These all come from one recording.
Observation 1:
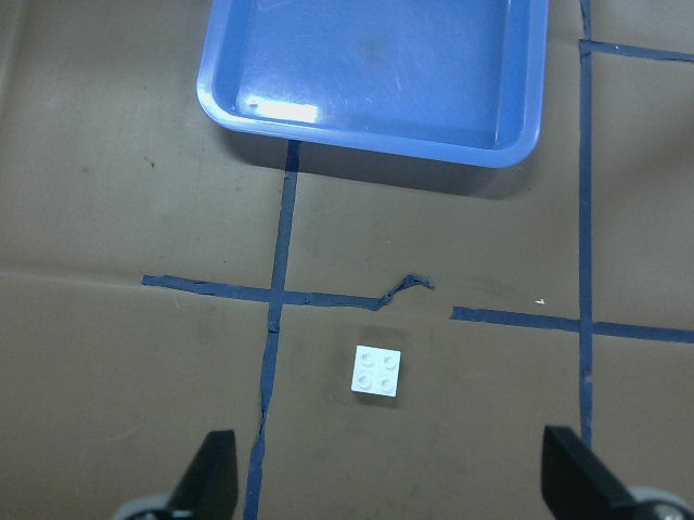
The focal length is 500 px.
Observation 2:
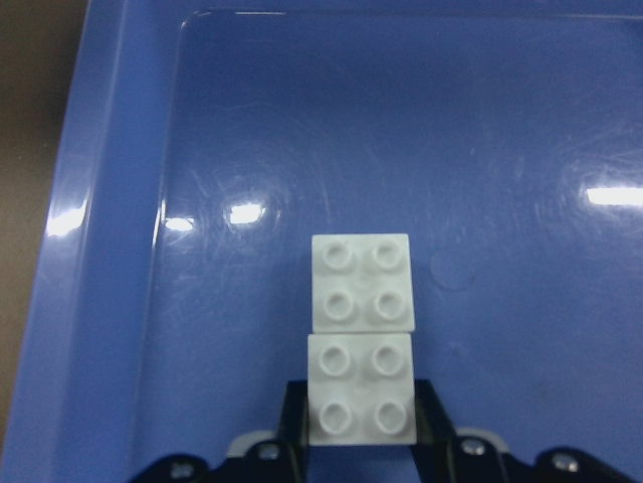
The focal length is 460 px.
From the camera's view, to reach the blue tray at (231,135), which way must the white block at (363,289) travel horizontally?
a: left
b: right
a
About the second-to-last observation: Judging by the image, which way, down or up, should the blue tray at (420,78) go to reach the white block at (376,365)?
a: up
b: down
b
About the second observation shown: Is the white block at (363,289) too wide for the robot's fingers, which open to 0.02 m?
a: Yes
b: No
a
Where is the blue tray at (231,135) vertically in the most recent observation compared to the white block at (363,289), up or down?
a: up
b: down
a
